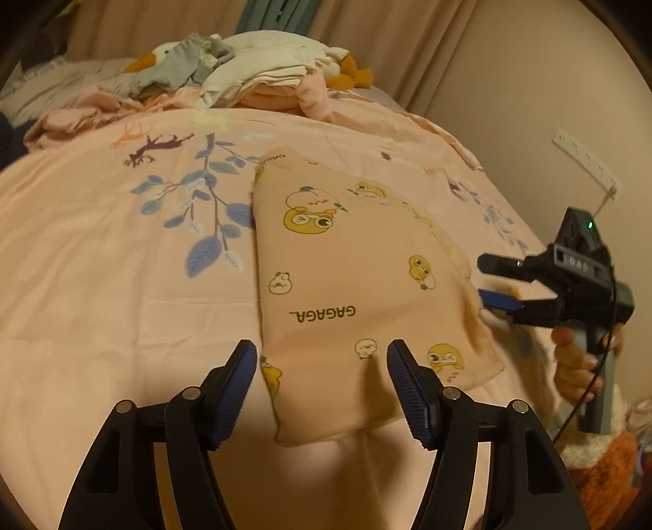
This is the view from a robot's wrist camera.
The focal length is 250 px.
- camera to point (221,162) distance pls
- ~10.4 in
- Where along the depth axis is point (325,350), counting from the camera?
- ~5.4 in
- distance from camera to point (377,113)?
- ~22.3 in
